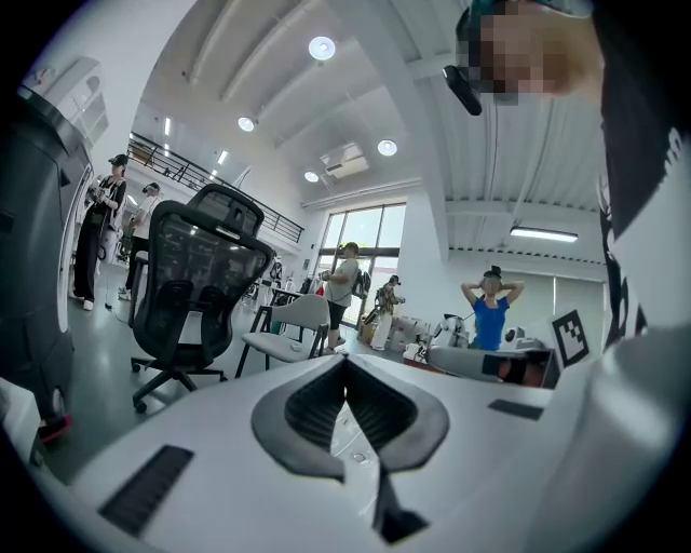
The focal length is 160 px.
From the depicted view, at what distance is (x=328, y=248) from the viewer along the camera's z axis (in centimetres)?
598.5

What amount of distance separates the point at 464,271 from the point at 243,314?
196.97 inches

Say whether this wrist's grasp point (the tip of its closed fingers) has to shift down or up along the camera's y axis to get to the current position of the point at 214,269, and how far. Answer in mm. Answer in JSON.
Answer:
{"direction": "up", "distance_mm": 75}

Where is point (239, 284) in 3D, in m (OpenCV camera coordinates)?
(-0.488, 0.046, 0.677)

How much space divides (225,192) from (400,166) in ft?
18.211

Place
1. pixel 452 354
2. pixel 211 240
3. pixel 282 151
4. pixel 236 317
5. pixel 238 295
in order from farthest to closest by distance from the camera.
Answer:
pixel 282 151 → pixel 236 317 → pixel 238 295 → pixel 211 240 → pixel 452 354

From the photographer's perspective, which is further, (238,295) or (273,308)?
(273,308)

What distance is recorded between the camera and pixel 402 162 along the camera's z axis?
4289mm

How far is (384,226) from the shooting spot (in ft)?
16.440

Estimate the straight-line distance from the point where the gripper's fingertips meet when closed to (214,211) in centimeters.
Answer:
66.0

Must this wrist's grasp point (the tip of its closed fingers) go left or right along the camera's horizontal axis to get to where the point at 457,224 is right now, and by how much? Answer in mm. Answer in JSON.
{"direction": "right", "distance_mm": 2074}

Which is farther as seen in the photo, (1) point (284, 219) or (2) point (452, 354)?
(1) point (284, 219)

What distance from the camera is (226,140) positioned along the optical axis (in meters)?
3.619

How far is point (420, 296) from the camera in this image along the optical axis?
377.4cm

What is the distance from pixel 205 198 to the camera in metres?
0.455

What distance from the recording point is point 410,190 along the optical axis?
14.778ft

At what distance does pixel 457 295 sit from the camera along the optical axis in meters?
3.338

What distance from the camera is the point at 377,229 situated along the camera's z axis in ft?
16.819

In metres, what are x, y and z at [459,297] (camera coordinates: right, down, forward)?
(2.674, 0.534, 3.308)

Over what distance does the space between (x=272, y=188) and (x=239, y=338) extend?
5.451 meters

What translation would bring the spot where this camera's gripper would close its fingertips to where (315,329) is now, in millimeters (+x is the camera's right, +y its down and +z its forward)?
(-211, 339, 998)

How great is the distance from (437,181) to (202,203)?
215.8 centimetres

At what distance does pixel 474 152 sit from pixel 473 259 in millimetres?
2819

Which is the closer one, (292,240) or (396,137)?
(396,137)

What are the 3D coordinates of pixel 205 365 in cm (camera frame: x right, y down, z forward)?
(-65.6, 43.1, 56.9)

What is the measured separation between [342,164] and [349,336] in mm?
4775

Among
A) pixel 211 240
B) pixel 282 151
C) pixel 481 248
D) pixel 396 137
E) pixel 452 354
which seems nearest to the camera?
pixel 452 354
